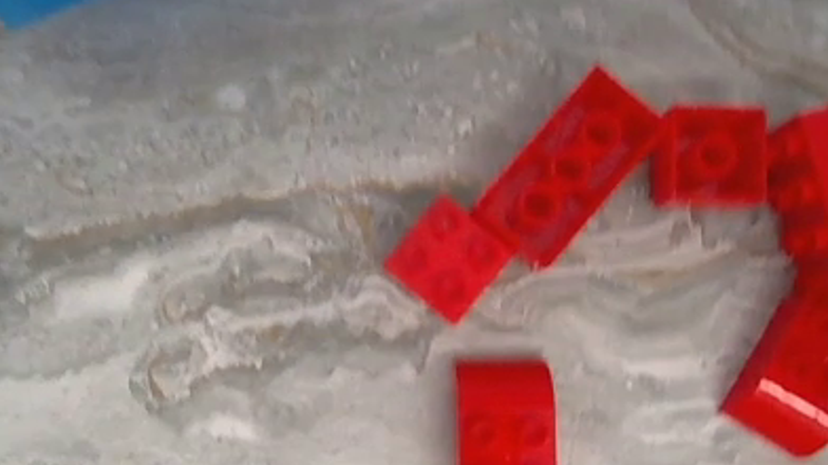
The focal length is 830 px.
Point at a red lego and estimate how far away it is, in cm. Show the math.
Pixel: (598, 138)
Opposite edges: (505, 242), (634, 96)
Apparent size = √((634 - 505)² + (242 - 96)²) = 195 px
Actual size ≈ 6.5 cm
Distance from the camera = focal length × actual size / apparent size = 830 × 6.5 / 195 = 27.7 cm
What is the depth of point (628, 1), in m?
0.298
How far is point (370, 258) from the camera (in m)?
0.290
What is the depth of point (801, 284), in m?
0.283
